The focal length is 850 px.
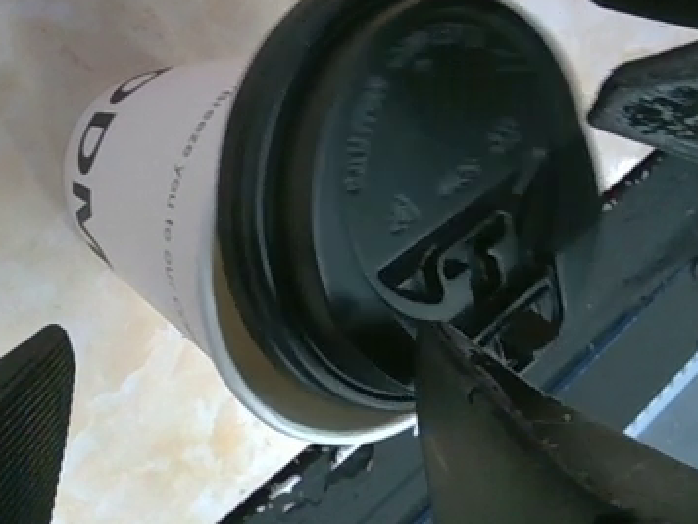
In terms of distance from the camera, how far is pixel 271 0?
10.77 inches

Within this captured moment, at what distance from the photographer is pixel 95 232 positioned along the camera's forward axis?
0.22m

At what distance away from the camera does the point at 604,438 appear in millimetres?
97

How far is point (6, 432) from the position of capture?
103 mm

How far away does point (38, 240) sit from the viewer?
9.50 inches

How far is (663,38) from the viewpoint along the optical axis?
40.8cm

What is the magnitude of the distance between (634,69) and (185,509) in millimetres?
219

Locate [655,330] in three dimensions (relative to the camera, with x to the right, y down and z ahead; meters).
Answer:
(0.151, 0.034, 0.445)

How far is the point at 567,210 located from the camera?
0.18 meters

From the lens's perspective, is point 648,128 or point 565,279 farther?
point 565,279

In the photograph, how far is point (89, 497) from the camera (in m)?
0.27

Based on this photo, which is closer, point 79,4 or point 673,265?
point 79,4

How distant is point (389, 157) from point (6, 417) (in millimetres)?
80

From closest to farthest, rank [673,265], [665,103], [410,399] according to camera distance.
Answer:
1. [665,103]
2. [410,399]
3. [673,265]

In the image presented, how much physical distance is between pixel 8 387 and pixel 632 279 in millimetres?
369

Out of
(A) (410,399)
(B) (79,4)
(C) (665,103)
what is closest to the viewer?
(C) (665,103)

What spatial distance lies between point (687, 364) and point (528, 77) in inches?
13.52

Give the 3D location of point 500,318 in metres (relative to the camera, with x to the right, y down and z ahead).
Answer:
(0.029, 0.011, 0.172)

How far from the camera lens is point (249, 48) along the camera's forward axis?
272 millimetres

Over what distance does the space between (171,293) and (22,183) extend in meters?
0.09

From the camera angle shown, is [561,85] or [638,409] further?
[638,409]

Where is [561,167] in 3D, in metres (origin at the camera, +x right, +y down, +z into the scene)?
(0.042, -0.019, 0.178)

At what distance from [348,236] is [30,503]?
68mm
